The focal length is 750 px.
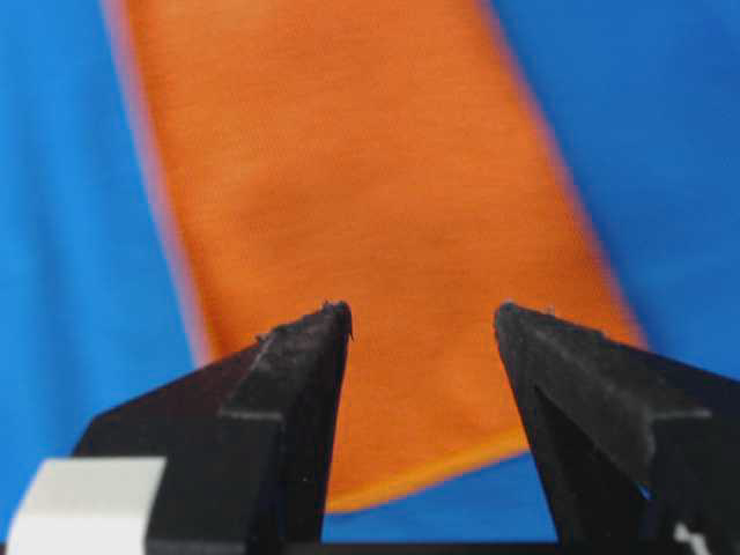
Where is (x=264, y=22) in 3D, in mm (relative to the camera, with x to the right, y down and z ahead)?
(-42, -110, 312)

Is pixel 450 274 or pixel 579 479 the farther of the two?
pixel 450 274

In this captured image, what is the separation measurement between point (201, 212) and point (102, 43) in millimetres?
101

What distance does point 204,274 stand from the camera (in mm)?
279

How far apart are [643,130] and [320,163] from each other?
11.9 cm

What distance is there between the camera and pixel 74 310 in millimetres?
291

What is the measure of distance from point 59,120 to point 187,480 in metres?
0.282

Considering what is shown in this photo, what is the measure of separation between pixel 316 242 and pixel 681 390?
0.637ft

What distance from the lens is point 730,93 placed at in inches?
10.65

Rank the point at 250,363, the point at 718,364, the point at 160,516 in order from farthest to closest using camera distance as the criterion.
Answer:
the point at 718,364 → the point at 250,363 → the point at 160,516

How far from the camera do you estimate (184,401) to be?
96 millimetres

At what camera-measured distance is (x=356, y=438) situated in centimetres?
25.4

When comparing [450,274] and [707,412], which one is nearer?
[707,412]

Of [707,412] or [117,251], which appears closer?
[707,412]

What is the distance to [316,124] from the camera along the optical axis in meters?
0.293

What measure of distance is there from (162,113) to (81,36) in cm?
6.3

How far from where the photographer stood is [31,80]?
1.080 ft

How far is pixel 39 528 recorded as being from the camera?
0.233ft

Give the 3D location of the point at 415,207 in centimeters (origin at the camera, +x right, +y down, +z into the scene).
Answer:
(1.8, -3.0, 27.5)

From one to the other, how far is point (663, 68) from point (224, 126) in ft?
0.553

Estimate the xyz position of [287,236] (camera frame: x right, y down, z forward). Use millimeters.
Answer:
(-29, -19, 280)

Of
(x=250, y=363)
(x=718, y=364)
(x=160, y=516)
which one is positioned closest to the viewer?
(x=160, y=516)

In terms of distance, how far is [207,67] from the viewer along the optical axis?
0.310 meters
